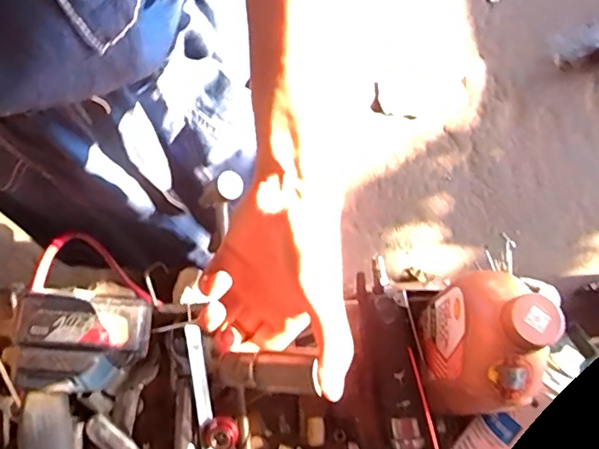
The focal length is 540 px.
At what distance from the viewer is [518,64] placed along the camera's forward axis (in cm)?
151.7

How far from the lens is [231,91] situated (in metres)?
0.492

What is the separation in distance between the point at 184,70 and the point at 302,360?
260 mm

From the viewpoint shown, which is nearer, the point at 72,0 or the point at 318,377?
the point at 72,0

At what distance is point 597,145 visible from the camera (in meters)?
1.458

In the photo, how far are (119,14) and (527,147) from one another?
57.43 inches

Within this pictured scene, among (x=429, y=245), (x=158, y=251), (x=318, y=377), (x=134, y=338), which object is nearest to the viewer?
(x=318, y=377)

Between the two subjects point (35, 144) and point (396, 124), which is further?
point (396, 124)

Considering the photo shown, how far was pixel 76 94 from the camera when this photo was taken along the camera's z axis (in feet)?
0.788

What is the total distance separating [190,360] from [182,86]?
0.268 meters

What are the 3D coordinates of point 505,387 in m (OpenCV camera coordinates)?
(0.158, 0.125, 0.415)

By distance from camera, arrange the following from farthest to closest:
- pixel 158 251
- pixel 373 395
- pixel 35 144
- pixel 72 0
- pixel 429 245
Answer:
pixel 429 245
pixel 158 251
pixel 373 395
pixel 35 144
pixel 72 0

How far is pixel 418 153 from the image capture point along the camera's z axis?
4.649 feet

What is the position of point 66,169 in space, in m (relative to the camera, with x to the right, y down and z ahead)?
(-0.207, -0.049, 0.483)

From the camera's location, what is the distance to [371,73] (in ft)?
4.737

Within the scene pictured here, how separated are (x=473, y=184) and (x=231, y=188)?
100.1cm

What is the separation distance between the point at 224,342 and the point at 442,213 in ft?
3.599

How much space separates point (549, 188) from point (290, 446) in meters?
1.161

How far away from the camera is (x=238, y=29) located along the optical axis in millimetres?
451

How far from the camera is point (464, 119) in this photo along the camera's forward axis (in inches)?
56.48

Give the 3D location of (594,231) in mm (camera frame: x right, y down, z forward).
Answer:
(760, 19, 1397)

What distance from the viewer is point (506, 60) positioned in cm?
152.2

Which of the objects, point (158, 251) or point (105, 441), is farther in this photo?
point (158, 251)
